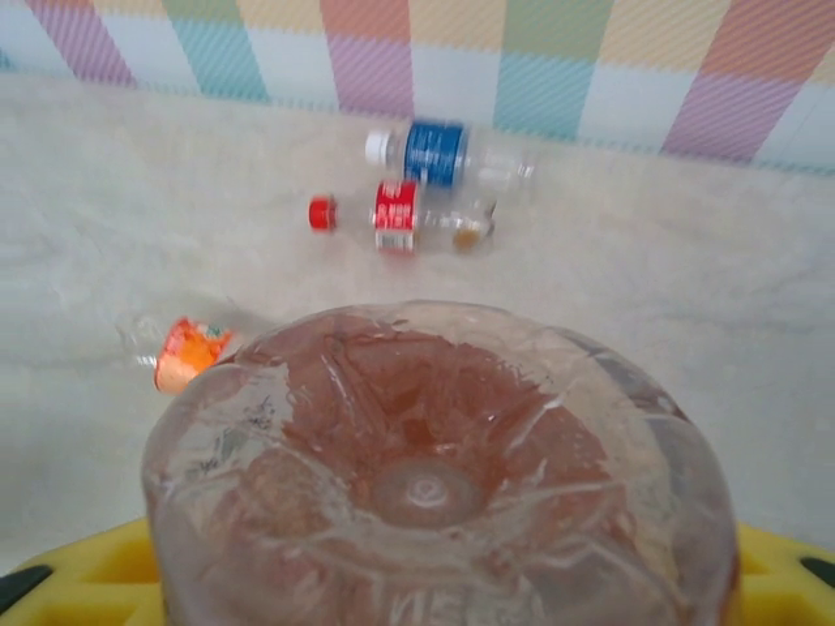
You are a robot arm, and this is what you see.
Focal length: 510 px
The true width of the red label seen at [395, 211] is 3.2 cm.
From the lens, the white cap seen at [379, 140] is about 47.4 cm away.
